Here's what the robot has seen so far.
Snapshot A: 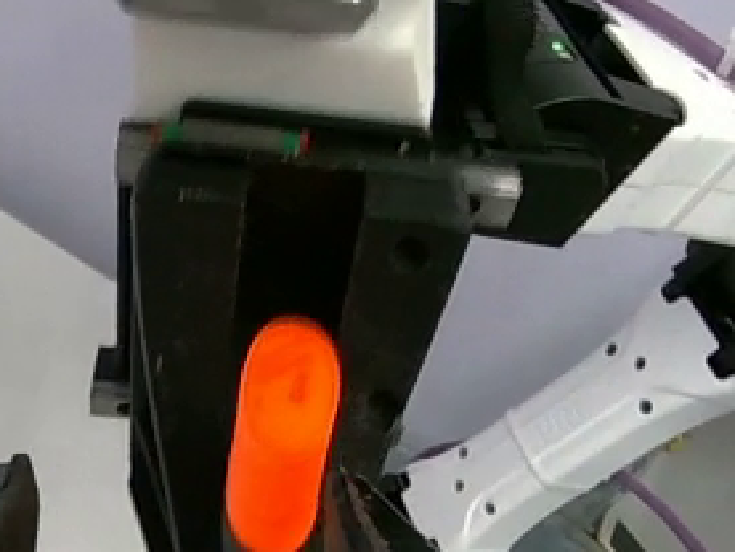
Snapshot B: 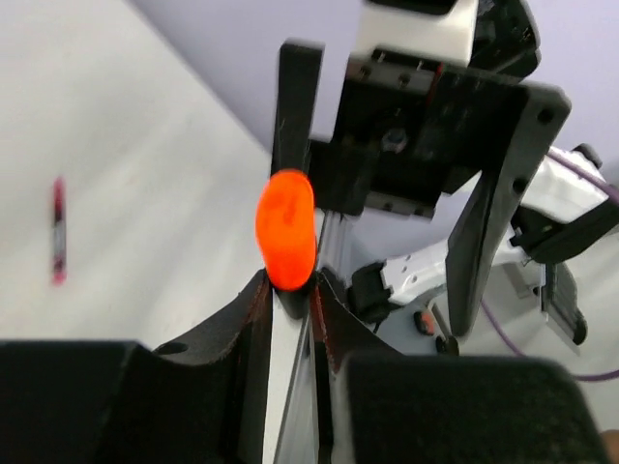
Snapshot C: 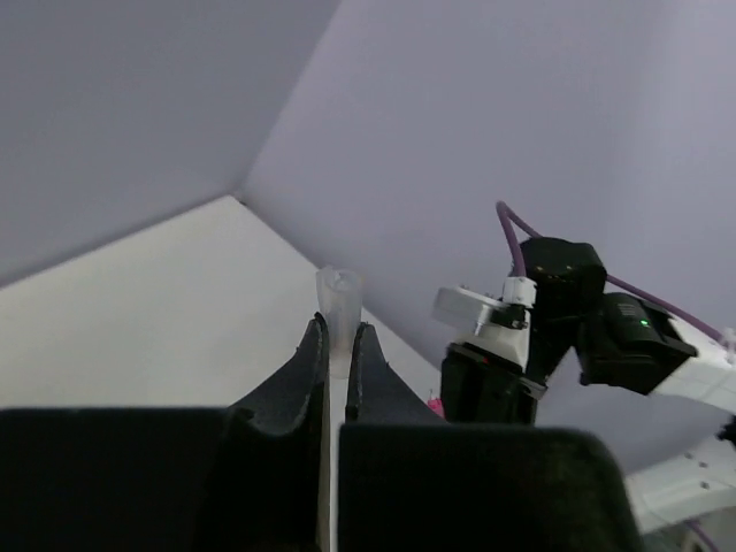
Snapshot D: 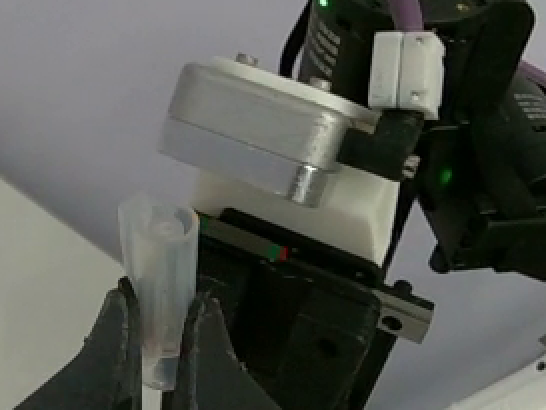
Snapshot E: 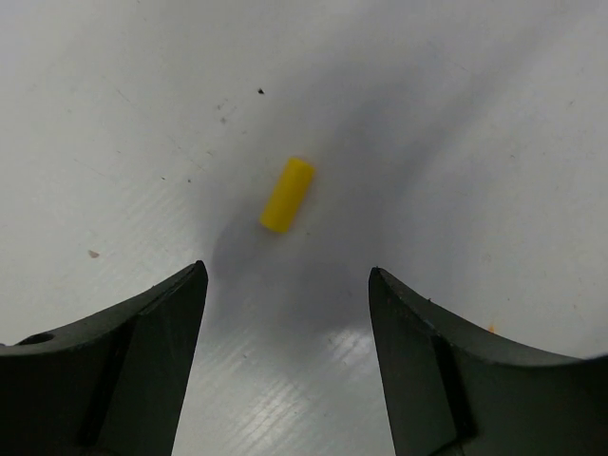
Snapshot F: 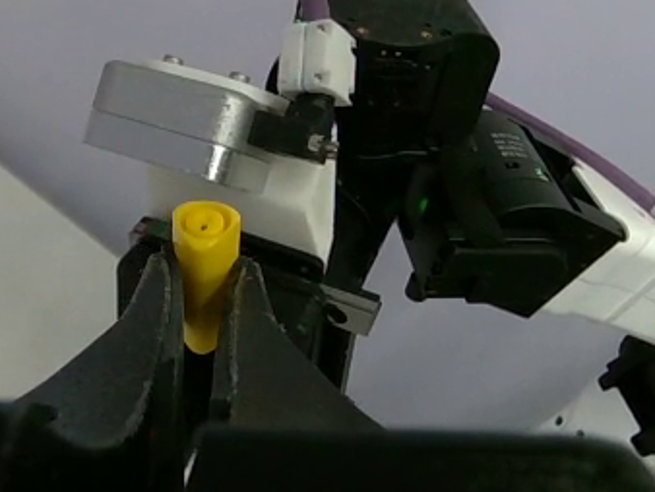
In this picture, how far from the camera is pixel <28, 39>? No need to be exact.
I'd say 28 in.

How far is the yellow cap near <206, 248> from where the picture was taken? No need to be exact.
5 in or so.

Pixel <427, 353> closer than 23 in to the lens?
no

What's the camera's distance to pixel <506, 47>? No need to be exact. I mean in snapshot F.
27 in from the camera.

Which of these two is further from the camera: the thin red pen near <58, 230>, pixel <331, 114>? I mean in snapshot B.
That would be pixel <331, 114>.

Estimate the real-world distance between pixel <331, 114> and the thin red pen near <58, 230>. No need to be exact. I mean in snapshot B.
About 21 in apart.

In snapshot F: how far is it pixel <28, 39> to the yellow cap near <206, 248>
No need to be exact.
It comes to 26 in.

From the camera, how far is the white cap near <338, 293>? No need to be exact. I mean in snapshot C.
Maybe 5 in.

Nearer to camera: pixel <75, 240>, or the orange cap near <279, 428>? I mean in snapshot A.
The orange cap near <279, 428> is nearer the lens.

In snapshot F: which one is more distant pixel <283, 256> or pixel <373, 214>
Pixel <373, 214>, I'd say.

